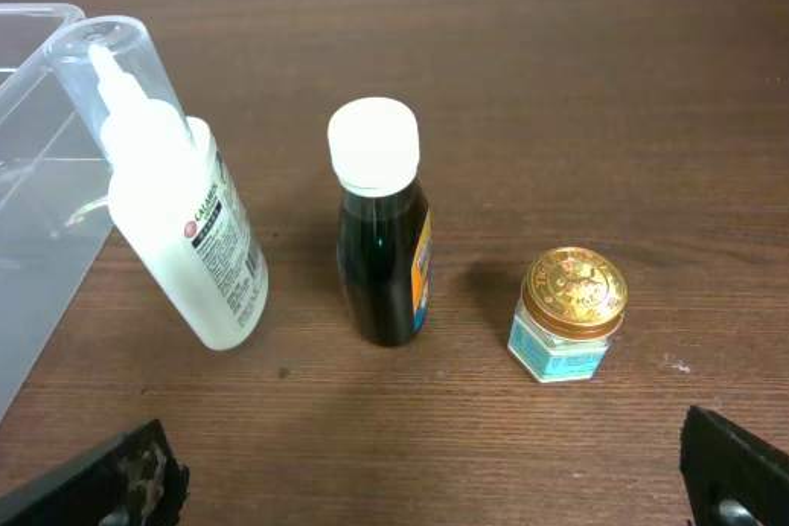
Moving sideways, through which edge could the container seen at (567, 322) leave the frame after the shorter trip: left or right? Right
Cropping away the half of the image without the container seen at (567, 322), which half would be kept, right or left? Right
